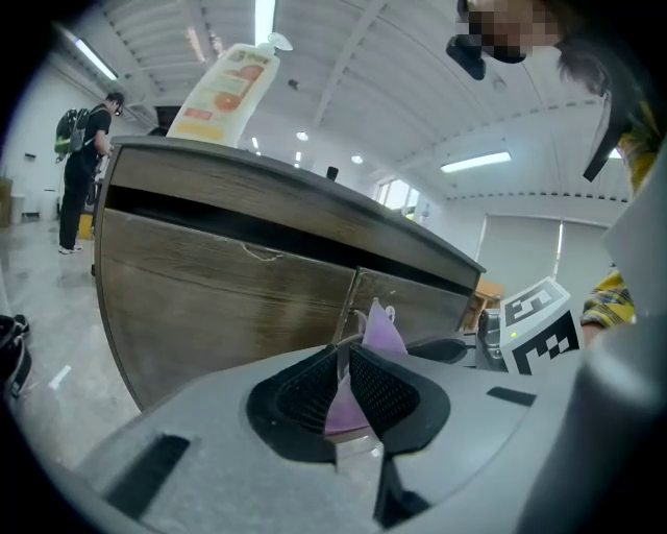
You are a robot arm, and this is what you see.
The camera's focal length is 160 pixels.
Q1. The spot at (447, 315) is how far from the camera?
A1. Around 33.9 centimeters.

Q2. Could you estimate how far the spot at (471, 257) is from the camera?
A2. Around 306.4 centimeters.

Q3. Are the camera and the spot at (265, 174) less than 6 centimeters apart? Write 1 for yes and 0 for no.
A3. 0

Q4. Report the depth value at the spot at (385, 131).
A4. Around 225.0 centimeters.

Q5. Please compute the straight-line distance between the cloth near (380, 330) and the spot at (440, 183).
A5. Around 437.7 centimeters.

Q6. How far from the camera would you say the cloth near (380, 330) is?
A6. Around 16.5 centimeters.

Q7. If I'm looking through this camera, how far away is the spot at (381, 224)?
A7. Around 21.3 centimeters.

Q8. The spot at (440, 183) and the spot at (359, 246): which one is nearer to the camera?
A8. The spot at (359, 246).

